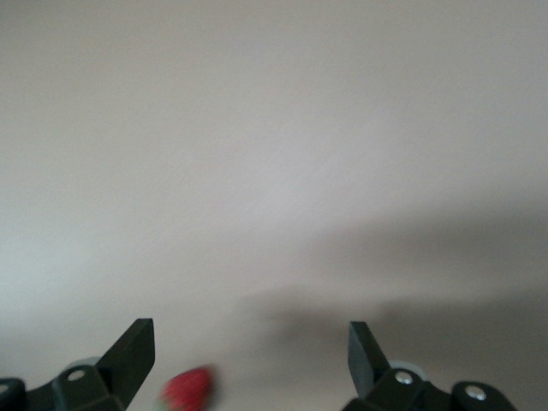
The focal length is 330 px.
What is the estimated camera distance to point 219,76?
0.23 meters

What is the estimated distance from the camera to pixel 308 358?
0.21m

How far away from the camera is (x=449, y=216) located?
188 millimetres

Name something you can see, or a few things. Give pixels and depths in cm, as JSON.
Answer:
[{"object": "strawberry", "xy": [188, 389], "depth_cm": 23.4}]

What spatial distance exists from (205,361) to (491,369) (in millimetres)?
181

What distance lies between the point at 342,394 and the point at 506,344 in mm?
100

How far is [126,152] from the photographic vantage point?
253 millimetres

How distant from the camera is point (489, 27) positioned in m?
0.18

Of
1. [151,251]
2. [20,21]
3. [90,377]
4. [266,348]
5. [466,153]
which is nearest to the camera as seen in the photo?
[90,377]

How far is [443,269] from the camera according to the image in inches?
7.47

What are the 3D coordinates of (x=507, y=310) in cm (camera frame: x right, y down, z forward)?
(12.8, 5.7, 18.1)

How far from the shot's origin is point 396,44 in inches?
7.64

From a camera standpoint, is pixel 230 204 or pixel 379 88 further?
pixel 230 204

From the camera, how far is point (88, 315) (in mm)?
269

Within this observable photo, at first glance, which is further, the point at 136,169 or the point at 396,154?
the point at 136,169

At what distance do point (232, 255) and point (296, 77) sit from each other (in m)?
0.13

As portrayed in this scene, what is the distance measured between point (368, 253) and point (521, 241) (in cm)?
8.1

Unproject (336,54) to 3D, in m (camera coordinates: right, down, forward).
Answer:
(0.038, -0.094, 0.204)
